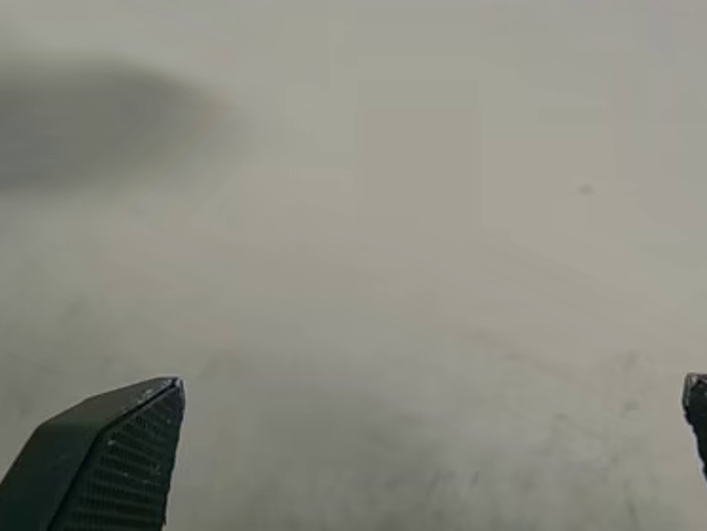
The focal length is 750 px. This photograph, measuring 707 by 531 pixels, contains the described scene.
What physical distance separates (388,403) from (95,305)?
7.5 centimetres

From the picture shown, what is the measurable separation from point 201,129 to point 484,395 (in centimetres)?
12.8

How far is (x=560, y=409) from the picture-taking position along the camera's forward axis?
6.57 inches

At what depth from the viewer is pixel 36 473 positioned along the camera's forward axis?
69 mm

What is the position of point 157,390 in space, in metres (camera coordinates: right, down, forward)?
(-0.025, 0.016, 0.095)

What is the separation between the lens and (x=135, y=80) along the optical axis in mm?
254

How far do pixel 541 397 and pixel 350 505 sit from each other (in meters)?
0.05

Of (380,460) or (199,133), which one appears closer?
(380,460)

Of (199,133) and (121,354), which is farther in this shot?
(199,133)

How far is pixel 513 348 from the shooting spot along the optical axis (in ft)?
0.59

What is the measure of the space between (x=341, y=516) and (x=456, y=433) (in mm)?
32

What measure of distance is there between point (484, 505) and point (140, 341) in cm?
8.6

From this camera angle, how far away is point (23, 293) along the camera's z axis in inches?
7.19

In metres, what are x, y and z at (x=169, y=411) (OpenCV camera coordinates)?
(-0.024, 0.019, 0.097)

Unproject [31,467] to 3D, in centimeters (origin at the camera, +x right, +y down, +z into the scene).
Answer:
(-3.1, 1.9, 7.0)

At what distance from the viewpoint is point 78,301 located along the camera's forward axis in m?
0.18

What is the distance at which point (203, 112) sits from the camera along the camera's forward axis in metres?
0.25

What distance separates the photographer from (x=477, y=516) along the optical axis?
5.76 inches

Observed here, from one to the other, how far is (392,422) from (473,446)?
0.02 metres

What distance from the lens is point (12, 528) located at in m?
0.06
